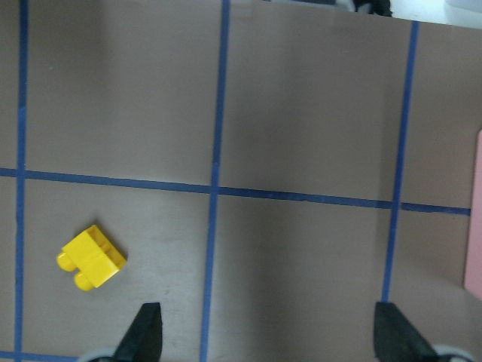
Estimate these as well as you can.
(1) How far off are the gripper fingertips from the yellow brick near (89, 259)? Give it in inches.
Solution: 12.7
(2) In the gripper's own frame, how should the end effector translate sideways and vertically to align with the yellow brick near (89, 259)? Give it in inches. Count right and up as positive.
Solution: (-7.7, -2.5)
